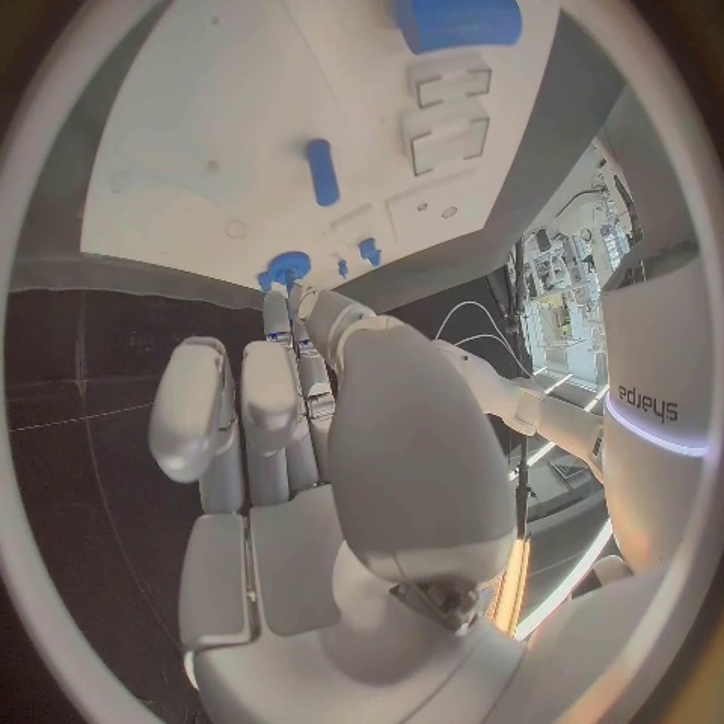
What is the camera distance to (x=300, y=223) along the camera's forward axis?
0.20 m

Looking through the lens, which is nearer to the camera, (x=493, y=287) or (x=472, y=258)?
(x=472, y=258)

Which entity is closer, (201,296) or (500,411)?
(201,296)

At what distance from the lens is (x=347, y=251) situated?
0.28 meters

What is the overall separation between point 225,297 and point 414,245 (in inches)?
12.79

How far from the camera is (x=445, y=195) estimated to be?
0.20m

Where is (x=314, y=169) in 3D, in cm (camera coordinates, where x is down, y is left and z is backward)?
(-10.6, 2.9, -11.7)

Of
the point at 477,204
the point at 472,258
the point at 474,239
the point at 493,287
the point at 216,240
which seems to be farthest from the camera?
the point at 493,287

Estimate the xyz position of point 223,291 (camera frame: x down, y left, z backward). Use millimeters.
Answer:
(-87, 207, -275)

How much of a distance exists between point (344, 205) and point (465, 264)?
0.43m

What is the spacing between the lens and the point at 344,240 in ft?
0.85

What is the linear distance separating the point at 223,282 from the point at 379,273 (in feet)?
0.97

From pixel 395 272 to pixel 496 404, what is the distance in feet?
1.14

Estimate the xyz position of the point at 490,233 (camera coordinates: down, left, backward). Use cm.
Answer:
(-20.4, -26.9, -32.3)

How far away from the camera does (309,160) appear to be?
0.389 feet

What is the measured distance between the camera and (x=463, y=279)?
0.62m

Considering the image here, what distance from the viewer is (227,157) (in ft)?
0.34

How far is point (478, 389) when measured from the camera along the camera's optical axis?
0.40 meters

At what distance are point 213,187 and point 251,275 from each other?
5.99 inches

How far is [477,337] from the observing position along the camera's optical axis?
0.69m

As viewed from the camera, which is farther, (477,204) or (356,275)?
(356,275)

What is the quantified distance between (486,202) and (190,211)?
36.1cm

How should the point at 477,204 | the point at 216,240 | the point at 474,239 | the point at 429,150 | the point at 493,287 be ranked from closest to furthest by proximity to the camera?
the point at 429,150 → the point at 216,240 → the point at 477,204 → the point at 474,239 → the point at 493,287
